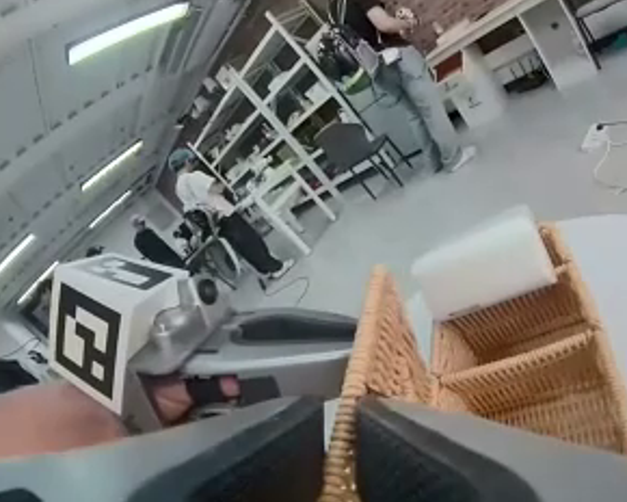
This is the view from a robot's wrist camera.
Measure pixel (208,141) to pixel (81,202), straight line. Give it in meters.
The 3D distance between pixel (208,141) and pixel (81,202) comes to 2.78 m.
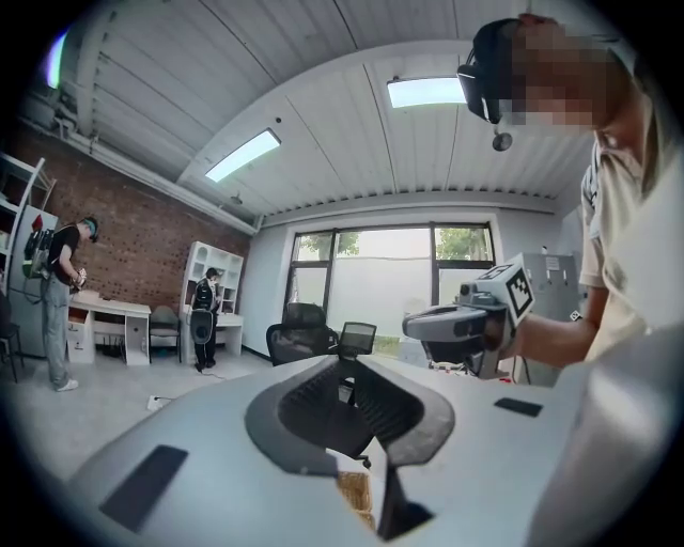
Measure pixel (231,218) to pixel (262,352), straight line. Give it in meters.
The 3D distance between pixel (231,218) and pixel (262,352) comes to 2.73 m.
